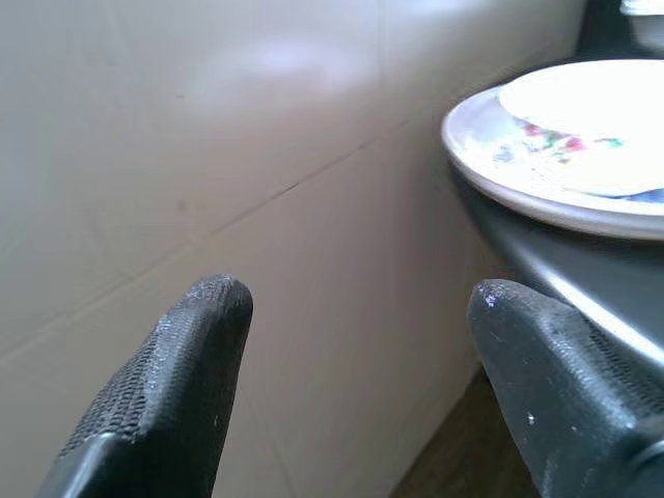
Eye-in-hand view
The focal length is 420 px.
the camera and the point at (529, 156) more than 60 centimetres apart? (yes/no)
no
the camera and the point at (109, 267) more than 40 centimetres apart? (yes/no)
no
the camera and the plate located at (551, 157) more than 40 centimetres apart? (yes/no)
no
